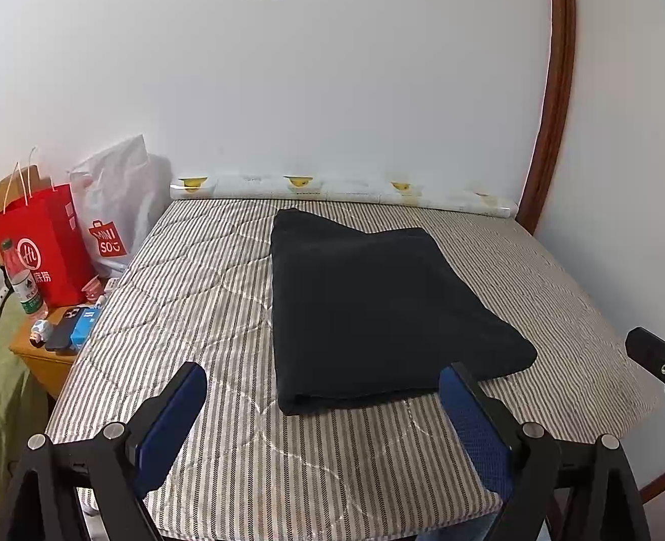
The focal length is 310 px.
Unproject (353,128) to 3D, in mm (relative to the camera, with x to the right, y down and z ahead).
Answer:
(50, -322, 657)

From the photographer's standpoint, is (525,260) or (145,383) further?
(525,260)

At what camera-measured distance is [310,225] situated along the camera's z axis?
0.56 meters

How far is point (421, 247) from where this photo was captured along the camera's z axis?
0.51 metres

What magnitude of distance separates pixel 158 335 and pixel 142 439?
32.1 centimetres

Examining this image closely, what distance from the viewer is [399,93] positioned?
0.62 m

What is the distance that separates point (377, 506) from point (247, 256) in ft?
1.30

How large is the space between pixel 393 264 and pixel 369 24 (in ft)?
1.72

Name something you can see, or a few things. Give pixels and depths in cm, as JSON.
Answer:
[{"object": "garment", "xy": [378, 312], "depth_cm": 38.2}, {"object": "table", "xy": [237, 458], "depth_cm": 23.7}]

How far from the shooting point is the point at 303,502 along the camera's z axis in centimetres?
21.2

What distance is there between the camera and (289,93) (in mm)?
594

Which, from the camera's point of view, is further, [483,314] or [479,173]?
[479,173]

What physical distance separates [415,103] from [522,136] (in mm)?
343

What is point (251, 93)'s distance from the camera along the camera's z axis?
1.906 ft

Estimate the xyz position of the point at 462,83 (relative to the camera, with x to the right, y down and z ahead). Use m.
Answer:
(0.318, -0.453, 0.610)

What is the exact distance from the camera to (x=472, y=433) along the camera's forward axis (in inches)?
3.21

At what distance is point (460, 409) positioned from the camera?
0.09 m

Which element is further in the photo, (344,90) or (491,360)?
(344,90)
